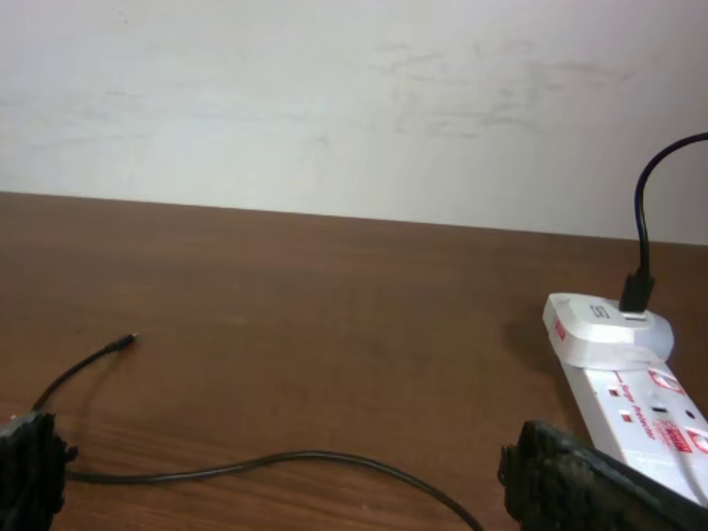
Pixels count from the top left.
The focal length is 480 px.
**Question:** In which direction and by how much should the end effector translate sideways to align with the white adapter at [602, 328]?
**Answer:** right 20.9 cm

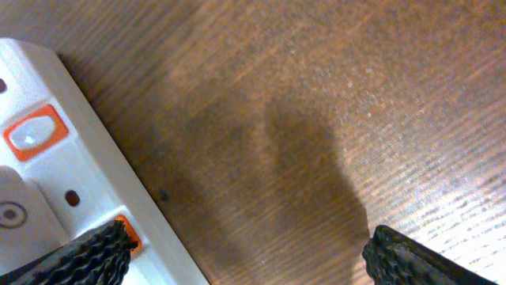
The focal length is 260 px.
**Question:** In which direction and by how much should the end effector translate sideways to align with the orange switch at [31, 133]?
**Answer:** left 8.9 cm

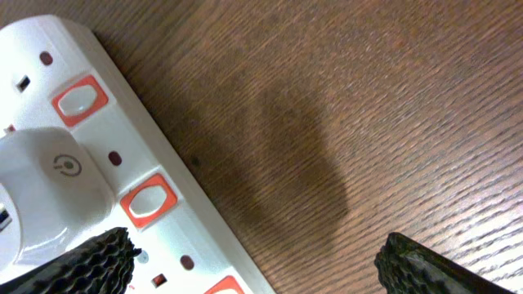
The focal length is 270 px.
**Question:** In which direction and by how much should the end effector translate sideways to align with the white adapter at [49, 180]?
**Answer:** left 6.9 cm

